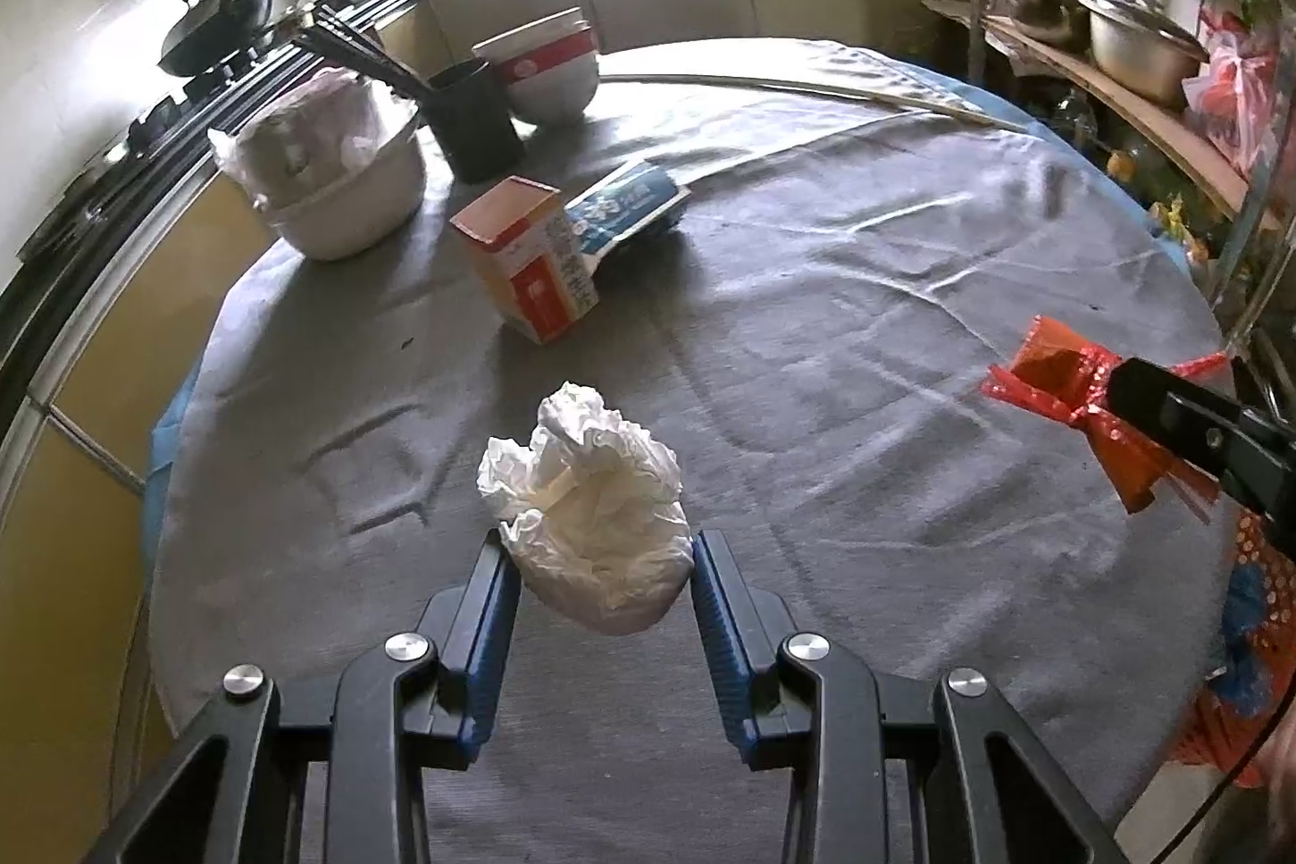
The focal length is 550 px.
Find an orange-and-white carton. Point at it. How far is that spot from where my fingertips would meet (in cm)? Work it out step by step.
Where the fingertips would meet: pixel (598, 548), depth ~ 13.1 cm
Orange-and-white carton: pixel (530, 261), depth ~ 27.8 cm
Forward = object depth - fingertip depth = 27.8 - 13.1 = 14.7 cm
Right of the fingertips ~ -3.6 cm
Down from the fingertips ~ -10.9 cm
Straight-line distance = sqrt(forward**2 + right**2 + down**2) = sqrt(14.7**2 + (-3.6)**2 + (-10.9)**2) = 18.7 cm
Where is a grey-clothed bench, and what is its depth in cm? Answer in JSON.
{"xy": [869, 346], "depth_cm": 26.0}
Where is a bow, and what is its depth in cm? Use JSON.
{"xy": [1057, 373], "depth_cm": 12.0}
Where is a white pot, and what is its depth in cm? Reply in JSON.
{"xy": [338, 192], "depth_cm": 38.7}
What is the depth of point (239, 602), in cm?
26.2
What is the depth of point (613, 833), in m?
0.161
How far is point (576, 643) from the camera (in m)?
0.212
